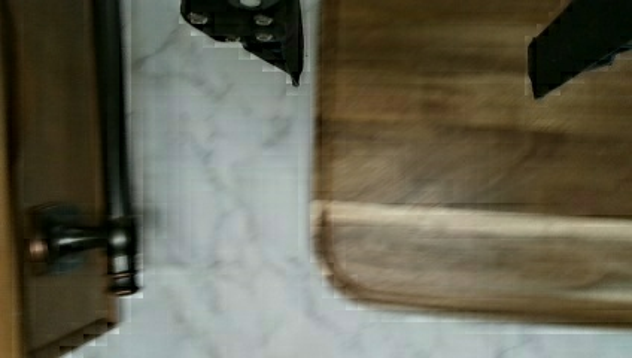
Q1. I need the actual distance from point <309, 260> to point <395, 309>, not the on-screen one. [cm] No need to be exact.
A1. 8cm

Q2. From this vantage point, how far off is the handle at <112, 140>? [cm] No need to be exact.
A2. 34cm

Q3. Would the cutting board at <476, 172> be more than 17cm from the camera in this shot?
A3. yes

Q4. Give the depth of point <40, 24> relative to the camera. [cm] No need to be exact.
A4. 34cm

